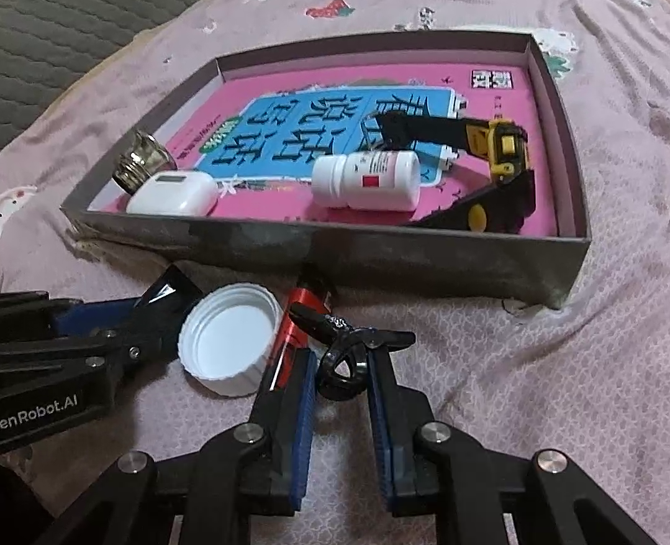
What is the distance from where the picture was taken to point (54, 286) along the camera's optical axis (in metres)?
0.215

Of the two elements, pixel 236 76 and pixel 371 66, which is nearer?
pixel 371 66

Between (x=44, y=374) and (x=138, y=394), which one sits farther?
(x=138, y=394)

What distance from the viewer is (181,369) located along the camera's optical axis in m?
0.166

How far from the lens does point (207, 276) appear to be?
0.638 feet

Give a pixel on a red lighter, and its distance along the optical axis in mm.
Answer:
[295,323], 146 mm

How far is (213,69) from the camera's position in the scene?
33.6cm

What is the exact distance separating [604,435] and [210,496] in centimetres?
12.3

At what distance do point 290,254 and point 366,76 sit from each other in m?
0.200

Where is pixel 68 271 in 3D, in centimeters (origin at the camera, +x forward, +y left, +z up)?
(22.3, 18.9, -0.1)

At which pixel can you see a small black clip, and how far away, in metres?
(340, 366), 0.122 metres

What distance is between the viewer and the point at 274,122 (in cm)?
26.3

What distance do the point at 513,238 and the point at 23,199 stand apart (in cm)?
45.0

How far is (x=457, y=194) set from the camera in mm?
176

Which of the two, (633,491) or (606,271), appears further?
(606,271)

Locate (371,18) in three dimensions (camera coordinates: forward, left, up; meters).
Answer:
(0.398, -0.044, 0.315)

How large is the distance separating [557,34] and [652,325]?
1.182 feet

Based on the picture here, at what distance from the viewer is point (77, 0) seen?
520 millimetres

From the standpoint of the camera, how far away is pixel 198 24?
0.548m
